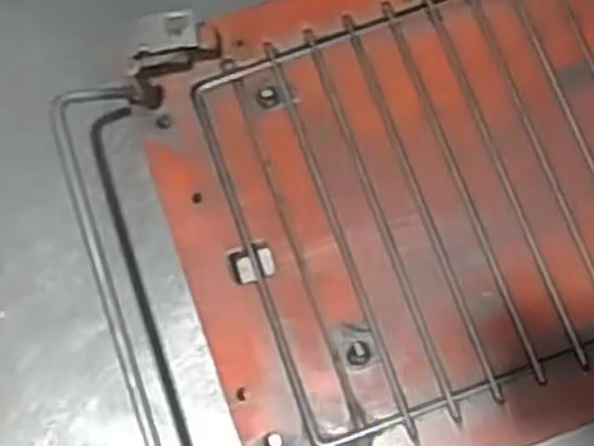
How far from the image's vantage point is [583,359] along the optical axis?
0.39 metres

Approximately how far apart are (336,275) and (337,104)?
0.275ft

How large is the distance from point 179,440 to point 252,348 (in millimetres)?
52

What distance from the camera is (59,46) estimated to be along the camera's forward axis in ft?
1.58

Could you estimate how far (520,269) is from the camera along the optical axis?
40.0 centimetres

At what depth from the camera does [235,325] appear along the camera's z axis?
0.41 metres

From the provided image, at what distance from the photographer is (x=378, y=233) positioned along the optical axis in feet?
1.37

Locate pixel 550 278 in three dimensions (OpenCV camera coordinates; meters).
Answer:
(0.114, 0.025, 0.397)

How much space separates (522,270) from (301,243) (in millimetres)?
101

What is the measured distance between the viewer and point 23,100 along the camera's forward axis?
0.47 metres

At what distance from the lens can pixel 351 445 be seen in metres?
0.39

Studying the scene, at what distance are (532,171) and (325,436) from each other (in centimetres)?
15.3

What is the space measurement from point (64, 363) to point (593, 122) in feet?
0.88

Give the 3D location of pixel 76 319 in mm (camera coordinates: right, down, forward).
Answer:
(-101, 46, 439)

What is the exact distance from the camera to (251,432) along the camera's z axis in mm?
396

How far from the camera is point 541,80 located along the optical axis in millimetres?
429

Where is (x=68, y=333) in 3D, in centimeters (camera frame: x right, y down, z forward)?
(-10.4, 5.2, 43.7)
